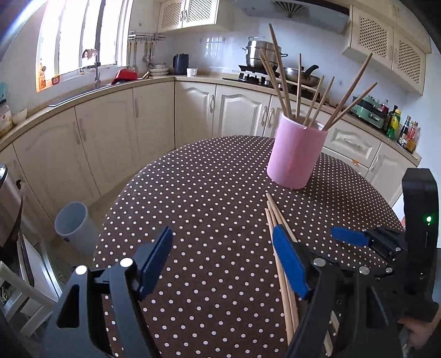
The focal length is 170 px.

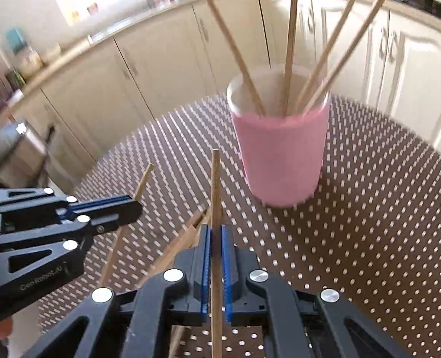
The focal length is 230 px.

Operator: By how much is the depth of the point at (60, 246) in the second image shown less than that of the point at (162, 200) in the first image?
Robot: 133 mm
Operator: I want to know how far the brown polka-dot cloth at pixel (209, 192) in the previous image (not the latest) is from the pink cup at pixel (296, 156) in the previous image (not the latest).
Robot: 138 mm
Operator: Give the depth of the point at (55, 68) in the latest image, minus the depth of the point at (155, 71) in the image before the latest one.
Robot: -574 mm
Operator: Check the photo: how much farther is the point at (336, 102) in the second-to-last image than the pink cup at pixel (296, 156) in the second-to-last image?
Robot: 940 mm
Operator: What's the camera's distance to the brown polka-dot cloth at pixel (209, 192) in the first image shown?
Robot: 249 mm
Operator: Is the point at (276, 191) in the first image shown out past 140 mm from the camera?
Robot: yep
